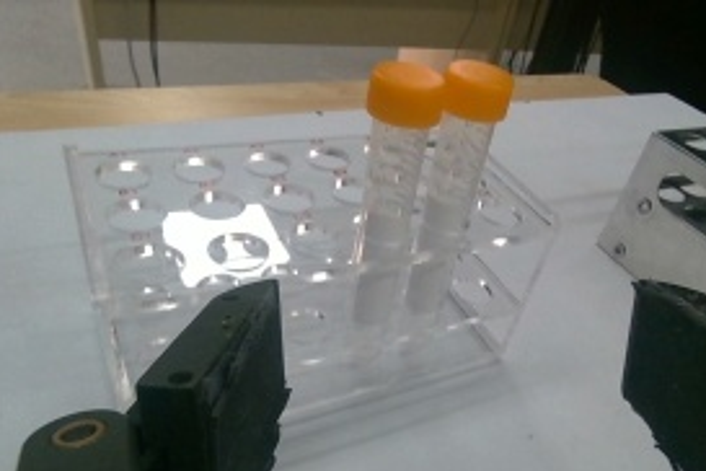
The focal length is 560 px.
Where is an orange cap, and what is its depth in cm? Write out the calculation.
Position in the image: (404, 84)
Opposite edges: (368, 91), (440, 98)
Size in the image = √((440 − 368)² + (98 − 91)²) = 72 px
True size ≈ 1.9 cm
Distance = focal length × true size ÷ size in the image = 560 × 1.9 ÷ 72 = 14.8 cm
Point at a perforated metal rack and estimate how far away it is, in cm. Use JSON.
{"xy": [704, 231], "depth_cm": 27.9}
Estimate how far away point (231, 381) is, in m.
0.074
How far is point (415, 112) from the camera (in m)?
0.147
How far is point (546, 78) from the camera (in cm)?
60.8
